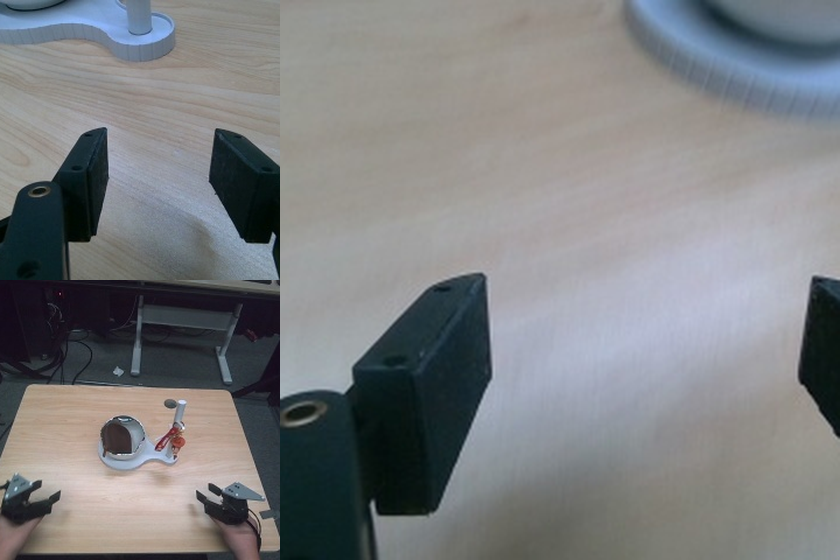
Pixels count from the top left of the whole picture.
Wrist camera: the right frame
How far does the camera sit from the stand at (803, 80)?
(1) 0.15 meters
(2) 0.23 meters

(2)

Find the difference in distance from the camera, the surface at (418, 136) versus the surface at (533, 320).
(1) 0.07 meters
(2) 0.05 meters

(2)

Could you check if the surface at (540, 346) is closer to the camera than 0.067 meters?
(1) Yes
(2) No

(2)

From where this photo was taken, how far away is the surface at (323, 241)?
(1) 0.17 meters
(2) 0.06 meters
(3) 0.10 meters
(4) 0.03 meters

(1)

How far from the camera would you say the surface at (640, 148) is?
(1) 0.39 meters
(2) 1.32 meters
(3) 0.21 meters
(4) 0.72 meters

(3)

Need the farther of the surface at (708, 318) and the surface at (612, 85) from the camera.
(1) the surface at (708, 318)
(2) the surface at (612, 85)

(2)

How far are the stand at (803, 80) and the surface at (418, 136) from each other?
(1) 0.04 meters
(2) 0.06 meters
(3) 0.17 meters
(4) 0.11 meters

(3)

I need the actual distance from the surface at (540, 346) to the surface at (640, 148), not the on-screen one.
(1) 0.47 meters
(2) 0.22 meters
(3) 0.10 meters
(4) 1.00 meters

(3)

